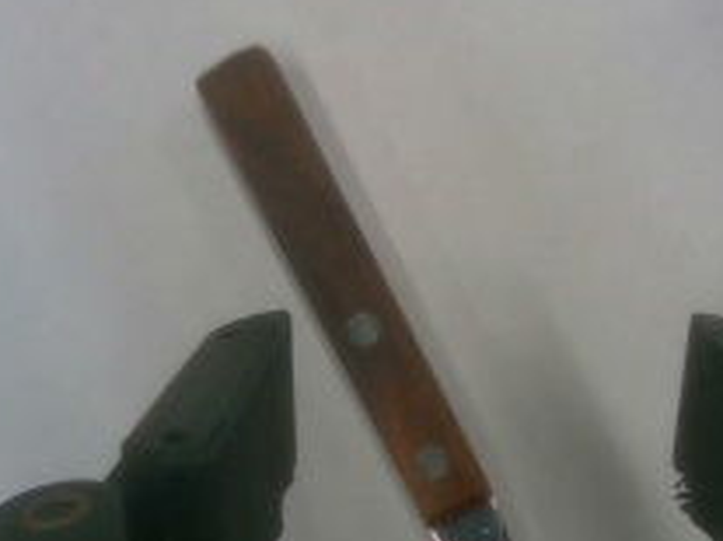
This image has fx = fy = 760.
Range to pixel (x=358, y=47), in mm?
Maybe 160mm.
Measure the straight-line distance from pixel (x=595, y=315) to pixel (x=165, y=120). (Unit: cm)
About 9.7cm apart.
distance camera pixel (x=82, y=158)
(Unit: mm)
That's 166mm.
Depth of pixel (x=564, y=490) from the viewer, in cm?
Roughly 13.6cm from the viewpoint.
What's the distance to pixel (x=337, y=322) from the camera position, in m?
Estimated at 0.140m.
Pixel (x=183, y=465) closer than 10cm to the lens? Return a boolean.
true
